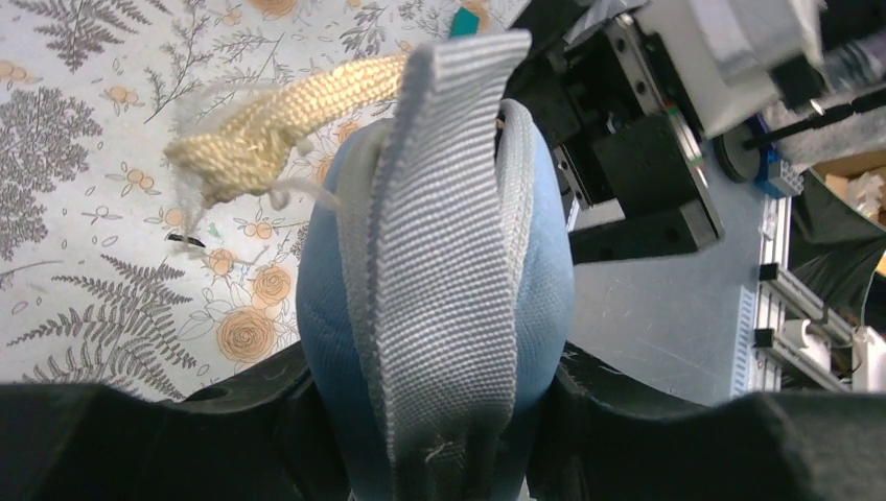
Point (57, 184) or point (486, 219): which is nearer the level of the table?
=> point (57, 184)
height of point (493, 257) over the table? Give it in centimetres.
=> 30.9
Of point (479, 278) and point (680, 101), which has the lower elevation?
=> point (680, 101)
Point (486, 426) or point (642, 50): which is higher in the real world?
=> point (486, 426)
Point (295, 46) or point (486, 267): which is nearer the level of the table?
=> point (295, 46)
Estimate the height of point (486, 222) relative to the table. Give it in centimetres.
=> 30.9
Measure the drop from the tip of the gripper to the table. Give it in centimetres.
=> 22.9
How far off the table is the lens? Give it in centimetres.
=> 36.1
